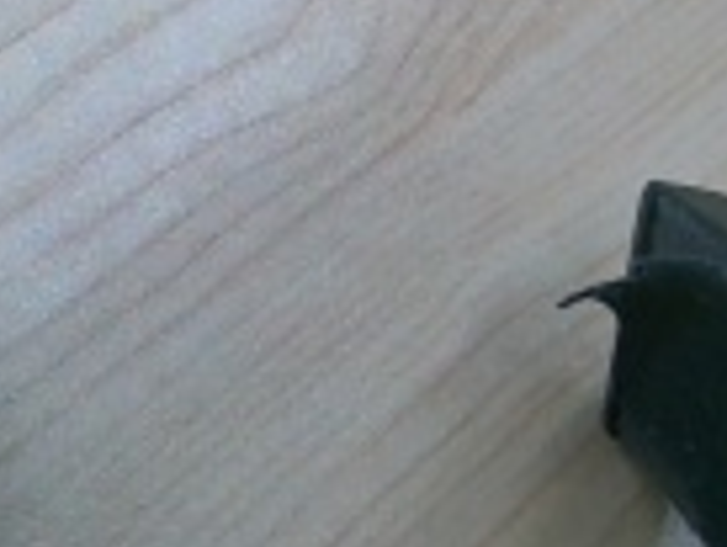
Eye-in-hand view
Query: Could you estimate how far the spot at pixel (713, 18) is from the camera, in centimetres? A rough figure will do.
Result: about 13 centimetres
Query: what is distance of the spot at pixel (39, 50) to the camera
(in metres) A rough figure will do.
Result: about 0.12 metres
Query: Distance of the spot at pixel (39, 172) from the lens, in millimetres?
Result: about 113 millimetres
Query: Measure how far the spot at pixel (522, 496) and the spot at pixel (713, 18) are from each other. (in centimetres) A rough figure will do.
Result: about 6 centimetres
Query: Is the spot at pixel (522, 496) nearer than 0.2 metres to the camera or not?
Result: yes
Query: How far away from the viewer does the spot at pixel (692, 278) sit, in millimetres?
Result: about 88 millimetres
